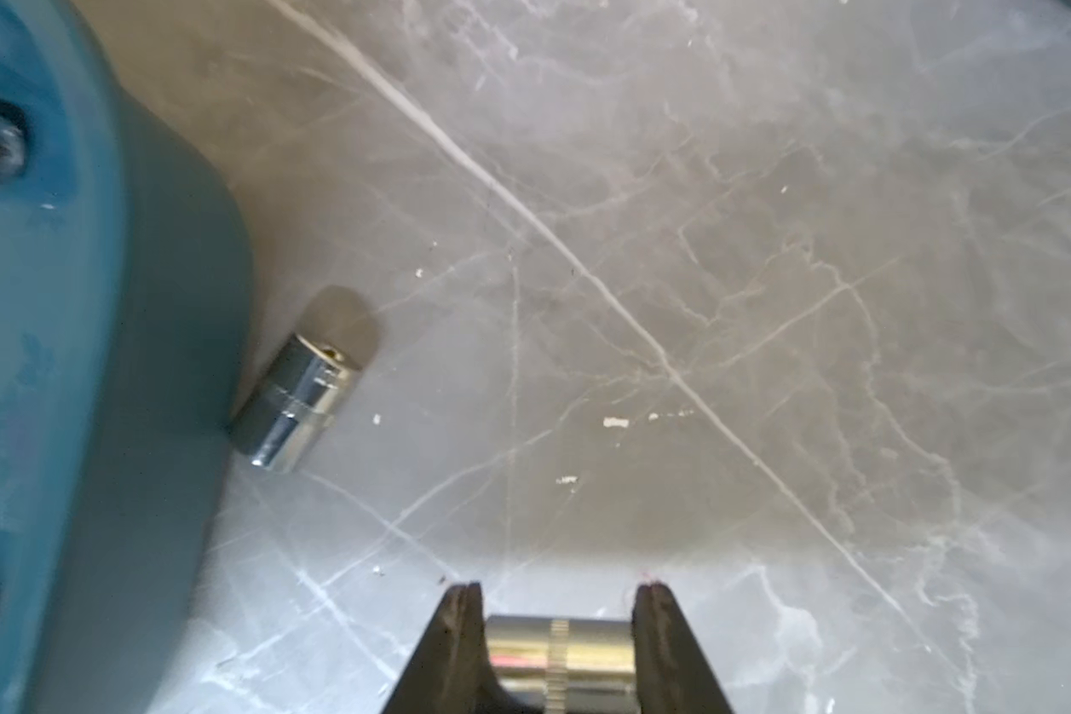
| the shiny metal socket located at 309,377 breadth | 17 mm. |
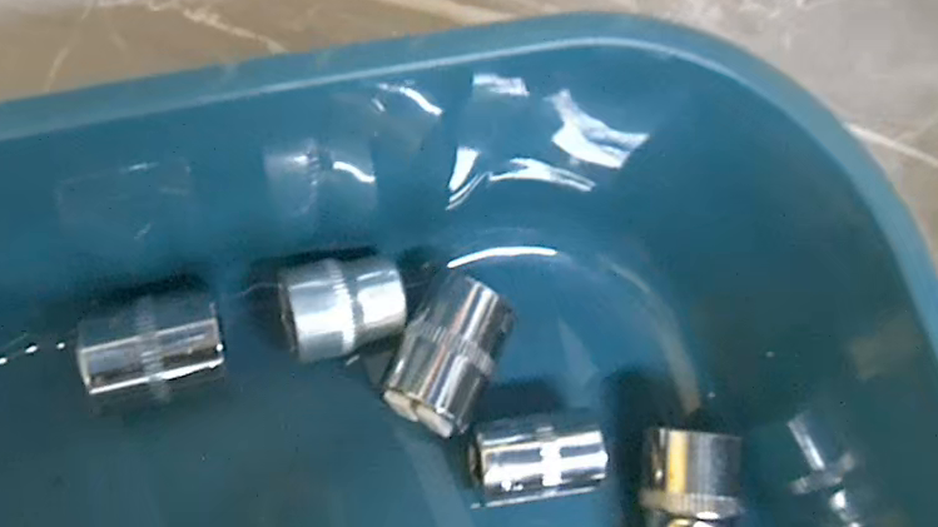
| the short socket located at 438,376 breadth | 19 mm. |
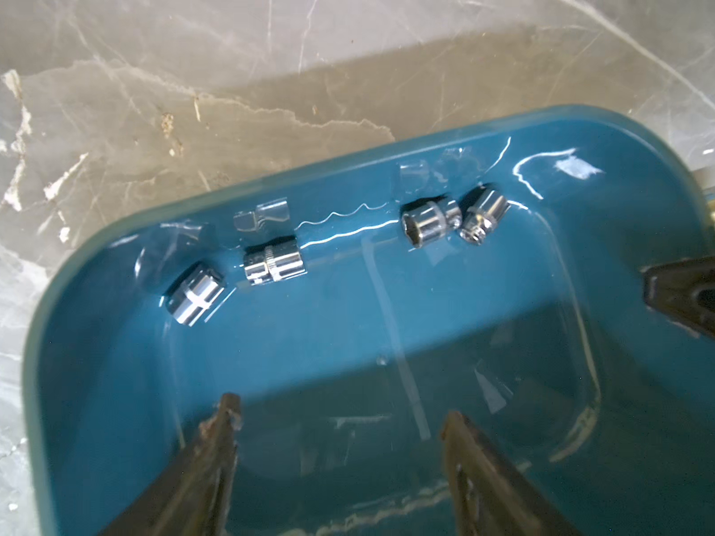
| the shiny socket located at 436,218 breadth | 20 mm. |
